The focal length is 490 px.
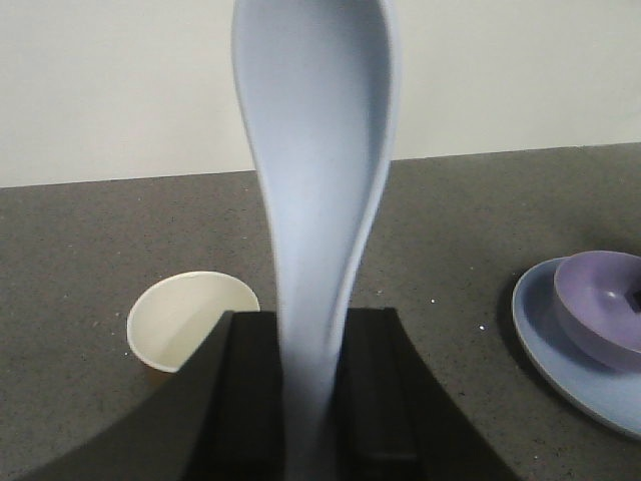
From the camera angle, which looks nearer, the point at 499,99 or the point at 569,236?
the point at 569,236

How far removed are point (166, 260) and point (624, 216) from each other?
600 mm

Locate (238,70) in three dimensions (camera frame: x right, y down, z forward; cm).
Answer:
(-1.6, -3.3, 11.0)

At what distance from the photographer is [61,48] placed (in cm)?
57.3

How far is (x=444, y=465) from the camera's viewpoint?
6.9cm

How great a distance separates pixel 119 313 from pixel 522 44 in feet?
2.055

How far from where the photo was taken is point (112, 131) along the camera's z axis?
2.122ft

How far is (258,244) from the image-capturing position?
59.4 centimetres

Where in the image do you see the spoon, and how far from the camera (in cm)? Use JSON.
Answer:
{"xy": [315, 180], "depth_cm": 11.2}

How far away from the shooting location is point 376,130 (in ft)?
0.354

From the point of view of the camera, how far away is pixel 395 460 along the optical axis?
7.0 centimetres

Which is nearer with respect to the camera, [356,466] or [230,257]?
[356,466]

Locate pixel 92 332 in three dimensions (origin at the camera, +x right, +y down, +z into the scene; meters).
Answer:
(-0.209, 0.107, 0.480)

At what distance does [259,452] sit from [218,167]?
0.661m

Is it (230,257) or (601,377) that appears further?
(230,257)

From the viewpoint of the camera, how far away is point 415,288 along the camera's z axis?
54.6cm

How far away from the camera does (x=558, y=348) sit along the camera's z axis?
0.475 metres

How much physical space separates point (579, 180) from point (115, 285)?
0.658 m
